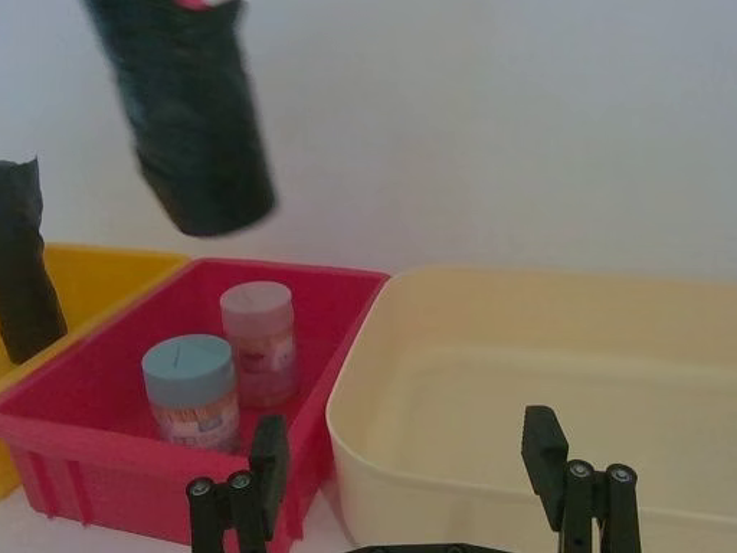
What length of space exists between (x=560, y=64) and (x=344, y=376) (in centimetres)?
26.6

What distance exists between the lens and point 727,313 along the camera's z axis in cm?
39.1

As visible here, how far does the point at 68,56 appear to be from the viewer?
1.635ft

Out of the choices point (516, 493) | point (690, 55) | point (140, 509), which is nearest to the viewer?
point (516, 493)

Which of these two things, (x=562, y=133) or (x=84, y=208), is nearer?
(x=562, y=133)

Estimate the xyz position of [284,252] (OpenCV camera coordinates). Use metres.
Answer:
(-0.077, -0.022, 0.527)

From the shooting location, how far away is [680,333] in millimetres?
402

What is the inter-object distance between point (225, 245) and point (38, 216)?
0.163 meters

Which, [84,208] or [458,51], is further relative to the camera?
[84,208]

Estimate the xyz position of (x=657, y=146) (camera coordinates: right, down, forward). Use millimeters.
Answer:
(205, -92, 401)

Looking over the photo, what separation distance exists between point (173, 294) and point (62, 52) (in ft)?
0.811

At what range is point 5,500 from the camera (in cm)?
31.7

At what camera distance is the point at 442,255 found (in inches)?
19.14

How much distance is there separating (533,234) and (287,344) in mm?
219

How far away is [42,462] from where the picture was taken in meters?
0.286

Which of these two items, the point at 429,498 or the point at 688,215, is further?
the point at 688,215

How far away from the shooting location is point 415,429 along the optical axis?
375 millimetres

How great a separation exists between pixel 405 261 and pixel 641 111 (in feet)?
0.702

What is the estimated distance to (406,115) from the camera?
17.48 inches

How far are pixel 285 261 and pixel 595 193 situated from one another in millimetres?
272

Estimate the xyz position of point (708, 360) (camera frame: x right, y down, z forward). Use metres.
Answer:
(0.246, 0.061, 0.402)

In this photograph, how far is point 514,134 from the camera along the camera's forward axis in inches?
16.82

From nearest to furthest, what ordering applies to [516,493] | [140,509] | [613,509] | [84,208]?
[613,509] < [516,493] < [140,509] < [84,208]
